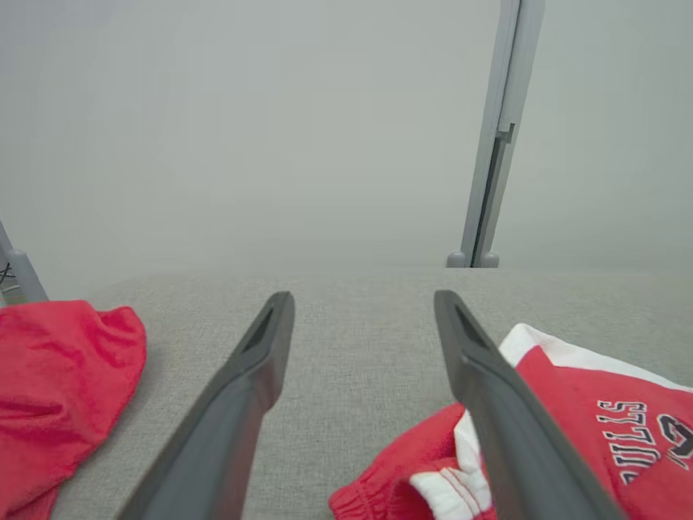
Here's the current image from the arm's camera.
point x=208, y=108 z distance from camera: 65.6 centimetres.
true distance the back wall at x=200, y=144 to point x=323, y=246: 30.2 centimetres.
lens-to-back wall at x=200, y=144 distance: 68.5 centimetres.
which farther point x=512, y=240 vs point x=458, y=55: Point x=512, y=240.
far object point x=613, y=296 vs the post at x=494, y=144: The post at x=494, y=144.
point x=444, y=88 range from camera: 62.4 centimetres.
